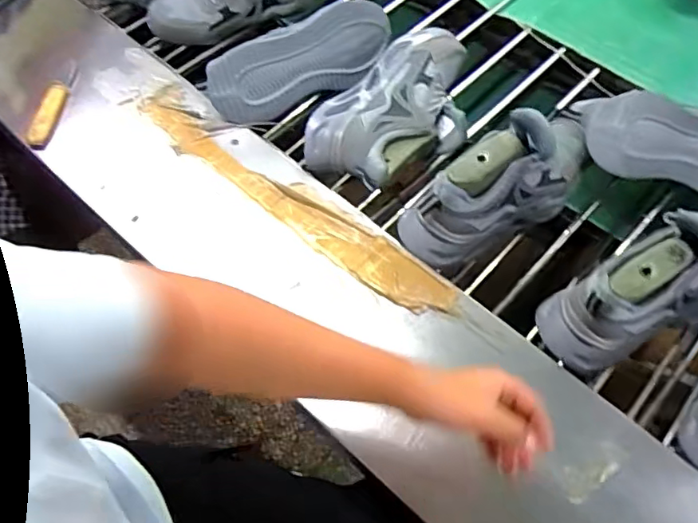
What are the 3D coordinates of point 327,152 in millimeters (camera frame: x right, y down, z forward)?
(-30, -152, 796)

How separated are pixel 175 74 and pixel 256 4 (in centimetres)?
17.1

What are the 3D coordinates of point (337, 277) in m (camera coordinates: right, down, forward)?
(-0.015, 0.020, 0.716)

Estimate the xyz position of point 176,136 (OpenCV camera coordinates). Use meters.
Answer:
(-0.246, -0.178, 0.813)

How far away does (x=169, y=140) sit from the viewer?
80.6 centimetres

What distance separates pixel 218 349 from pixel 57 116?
20.99 inches

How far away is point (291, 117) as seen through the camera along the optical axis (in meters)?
0.843

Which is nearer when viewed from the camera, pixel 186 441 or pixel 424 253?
pixel 186 441

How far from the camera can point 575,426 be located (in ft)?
2.091

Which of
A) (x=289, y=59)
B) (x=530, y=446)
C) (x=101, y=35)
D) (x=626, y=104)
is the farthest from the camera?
(x=101, y=35)

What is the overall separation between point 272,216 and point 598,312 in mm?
413

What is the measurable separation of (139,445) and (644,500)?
54.2 centimetres

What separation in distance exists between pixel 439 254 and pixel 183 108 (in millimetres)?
431

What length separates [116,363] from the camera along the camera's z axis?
1.528ft

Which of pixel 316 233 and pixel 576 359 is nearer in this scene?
pixel 576 359

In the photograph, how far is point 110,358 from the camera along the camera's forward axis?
18.22 inches

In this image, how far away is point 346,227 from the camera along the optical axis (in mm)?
750

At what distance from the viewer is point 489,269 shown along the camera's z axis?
1.150m

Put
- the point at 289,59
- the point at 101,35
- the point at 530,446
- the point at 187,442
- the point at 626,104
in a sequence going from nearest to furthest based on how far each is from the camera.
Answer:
the point at 530,446, the point at 187,442, the point at 626,104, the point at 289,59, the point at 101,35

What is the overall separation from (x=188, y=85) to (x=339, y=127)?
25.8 centimetres

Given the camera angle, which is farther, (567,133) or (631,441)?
(567,133)

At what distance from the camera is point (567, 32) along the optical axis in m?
0.970

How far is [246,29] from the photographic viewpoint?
0.938m
